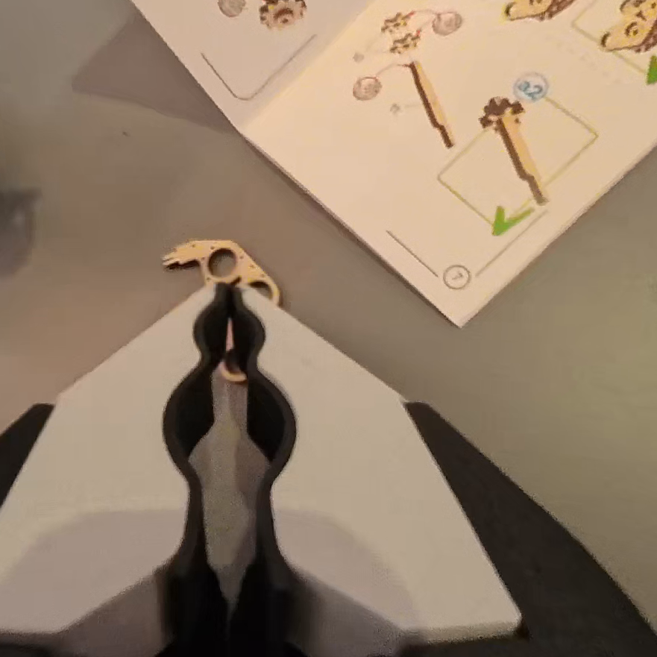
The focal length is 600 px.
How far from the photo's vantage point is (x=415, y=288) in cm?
16.5

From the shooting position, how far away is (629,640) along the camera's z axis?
67 mm

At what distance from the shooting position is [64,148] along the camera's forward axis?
0.652 ft

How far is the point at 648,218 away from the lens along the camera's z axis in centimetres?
16.1

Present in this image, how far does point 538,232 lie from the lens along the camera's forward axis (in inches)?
6.39

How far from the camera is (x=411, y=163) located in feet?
0.565

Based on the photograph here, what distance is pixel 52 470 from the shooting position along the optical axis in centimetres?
7.7

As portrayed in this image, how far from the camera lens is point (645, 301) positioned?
0.155m
